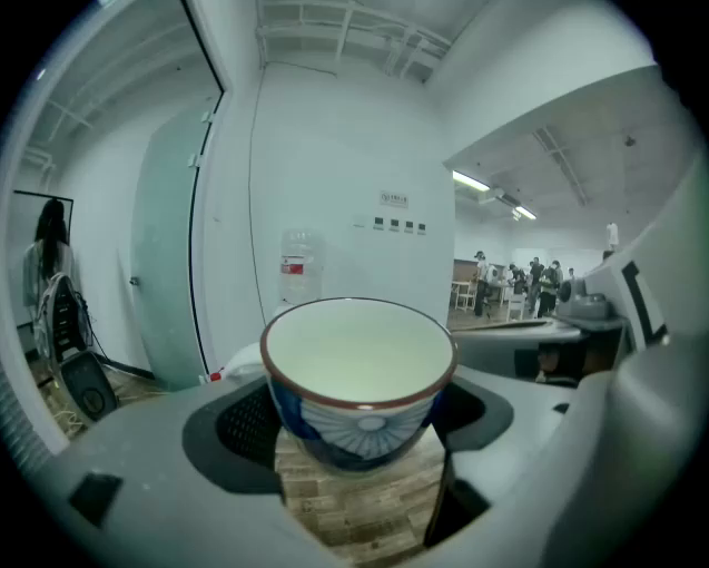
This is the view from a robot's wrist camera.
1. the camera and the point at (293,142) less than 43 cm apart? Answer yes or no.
No.
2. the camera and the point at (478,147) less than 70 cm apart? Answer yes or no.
No.
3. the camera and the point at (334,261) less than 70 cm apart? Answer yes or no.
No.
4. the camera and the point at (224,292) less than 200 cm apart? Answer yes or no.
Yes.
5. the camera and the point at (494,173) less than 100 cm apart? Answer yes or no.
No.
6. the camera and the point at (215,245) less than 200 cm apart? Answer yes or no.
Yes.
